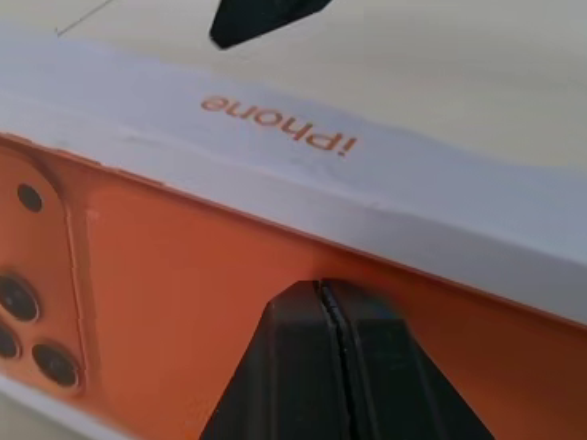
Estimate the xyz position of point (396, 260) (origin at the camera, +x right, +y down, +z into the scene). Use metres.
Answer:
(0.016, 0.006, 0.097)

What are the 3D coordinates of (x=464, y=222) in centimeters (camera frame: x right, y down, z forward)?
(2.5, 0.0, 9.2)

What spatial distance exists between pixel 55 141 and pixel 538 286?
0.086 m

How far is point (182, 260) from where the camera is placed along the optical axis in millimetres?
116

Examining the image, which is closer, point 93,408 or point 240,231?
point 240,231

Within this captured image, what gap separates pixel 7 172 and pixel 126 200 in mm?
29

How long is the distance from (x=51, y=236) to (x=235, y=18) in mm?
79

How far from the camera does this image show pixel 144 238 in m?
0.117

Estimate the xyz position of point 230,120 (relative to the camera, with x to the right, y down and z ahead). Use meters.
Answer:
(-0.011, -0.017, 0.111)

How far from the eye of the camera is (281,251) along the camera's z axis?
105 millimetres

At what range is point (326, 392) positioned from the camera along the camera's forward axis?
6.5 cm

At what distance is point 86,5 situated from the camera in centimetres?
41.3

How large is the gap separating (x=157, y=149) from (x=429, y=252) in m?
0.048

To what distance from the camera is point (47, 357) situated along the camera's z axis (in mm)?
149

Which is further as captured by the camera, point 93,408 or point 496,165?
point 93,408

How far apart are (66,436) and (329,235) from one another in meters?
0.109

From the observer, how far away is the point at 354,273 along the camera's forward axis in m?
0.101

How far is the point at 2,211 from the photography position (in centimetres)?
13.0

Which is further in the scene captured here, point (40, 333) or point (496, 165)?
point (40, 333)

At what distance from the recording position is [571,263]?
8.7cm

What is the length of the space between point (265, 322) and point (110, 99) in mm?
56
